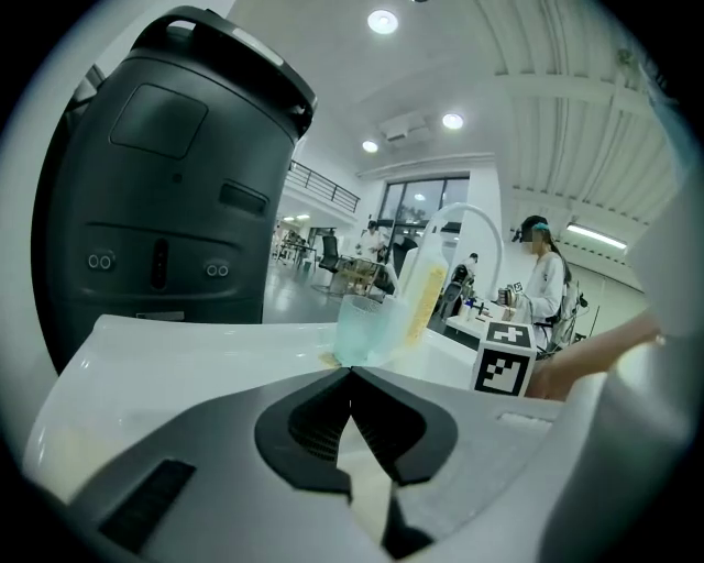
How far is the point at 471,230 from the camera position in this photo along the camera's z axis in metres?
3.566

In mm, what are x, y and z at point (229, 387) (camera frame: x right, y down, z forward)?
(-123, 105, 130)

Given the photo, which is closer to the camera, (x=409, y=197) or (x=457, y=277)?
(x=457, y=277)

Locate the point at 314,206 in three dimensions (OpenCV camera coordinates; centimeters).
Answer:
(-128.4, -269.7, 537.9)

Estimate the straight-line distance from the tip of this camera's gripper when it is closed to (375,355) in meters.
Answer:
0.206

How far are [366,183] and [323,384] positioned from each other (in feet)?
24.267

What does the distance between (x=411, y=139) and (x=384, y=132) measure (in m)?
0.816

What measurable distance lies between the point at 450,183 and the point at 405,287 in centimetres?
576.8

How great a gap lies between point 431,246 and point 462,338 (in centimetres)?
78.8

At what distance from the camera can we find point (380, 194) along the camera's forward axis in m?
5.780

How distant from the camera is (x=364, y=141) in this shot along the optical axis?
4.317m

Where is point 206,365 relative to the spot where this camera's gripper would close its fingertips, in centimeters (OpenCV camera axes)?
(-16.2, 3.4, 2.3)

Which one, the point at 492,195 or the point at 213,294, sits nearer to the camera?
the point at 213,294

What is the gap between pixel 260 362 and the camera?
17.7 centimetres

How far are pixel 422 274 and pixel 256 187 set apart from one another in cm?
40.6

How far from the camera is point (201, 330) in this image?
0.537 ft

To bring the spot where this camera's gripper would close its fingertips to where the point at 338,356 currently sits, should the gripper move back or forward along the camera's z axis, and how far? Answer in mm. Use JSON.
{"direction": "forward", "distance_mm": 136}

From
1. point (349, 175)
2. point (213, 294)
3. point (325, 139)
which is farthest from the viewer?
point (349, 175)

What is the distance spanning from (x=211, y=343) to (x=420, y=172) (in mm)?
6208

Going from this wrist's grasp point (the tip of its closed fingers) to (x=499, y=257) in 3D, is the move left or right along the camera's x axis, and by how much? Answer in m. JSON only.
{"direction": "right", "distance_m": 0.322}

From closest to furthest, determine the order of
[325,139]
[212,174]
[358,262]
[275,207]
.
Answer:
[212,174] → [275,207] → [358,262] → [325,139]

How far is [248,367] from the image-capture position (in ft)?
0.531

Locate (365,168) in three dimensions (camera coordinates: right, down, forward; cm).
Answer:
(56.7, -448.6, 570.1)

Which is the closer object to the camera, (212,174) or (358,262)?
(212,174)

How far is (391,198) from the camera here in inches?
226.41

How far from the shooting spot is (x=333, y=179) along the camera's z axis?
212.20 inches

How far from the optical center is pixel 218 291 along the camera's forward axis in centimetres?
30.5
